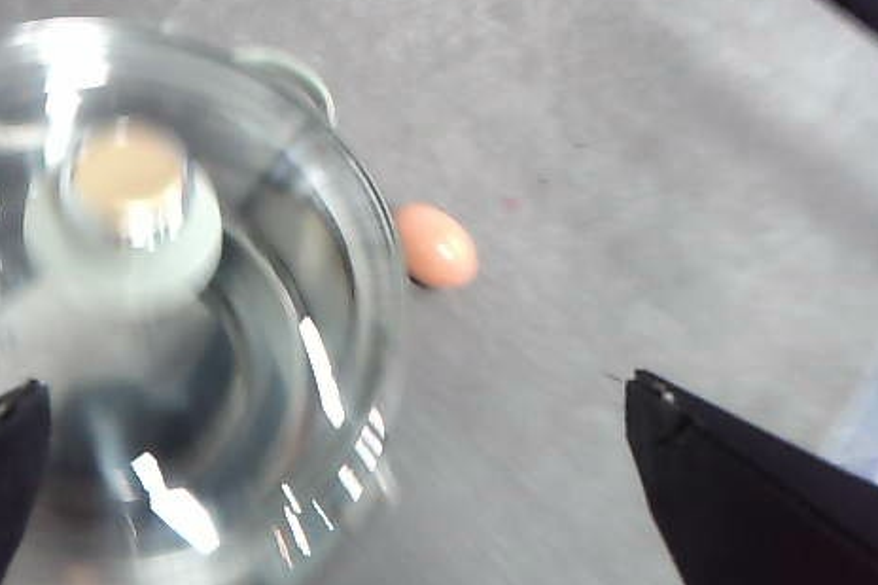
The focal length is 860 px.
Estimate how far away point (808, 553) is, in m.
0.09
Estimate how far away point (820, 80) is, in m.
0.75
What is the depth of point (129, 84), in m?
0.41
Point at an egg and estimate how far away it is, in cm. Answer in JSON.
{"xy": [441, 248], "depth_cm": 51.8}
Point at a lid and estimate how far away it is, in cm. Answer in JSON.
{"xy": [118, 214], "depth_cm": 29.2}
